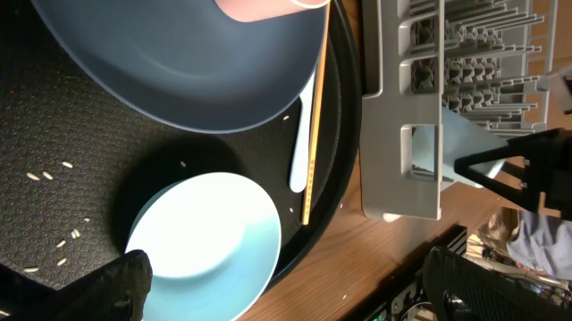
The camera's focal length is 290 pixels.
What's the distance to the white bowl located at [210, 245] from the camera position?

The white bowl located at [210, 245] sits about 25.3 centimeters away.

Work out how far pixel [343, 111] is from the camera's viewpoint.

It's roughly 34.2 centimeters from the lens.

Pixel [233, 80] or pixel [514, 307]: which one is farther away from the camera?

Pixel [233, 80] lies farther out.

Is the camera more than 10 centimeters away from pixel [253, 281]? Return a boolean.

true

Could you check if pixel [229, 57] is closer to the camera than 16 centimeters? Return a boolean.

false

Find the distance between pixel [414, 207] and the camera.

Roughly 33.9 centimeters from the viewpoint.

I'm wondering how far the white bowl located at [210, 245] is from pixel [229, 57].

Roughly 16.3 centimeters.

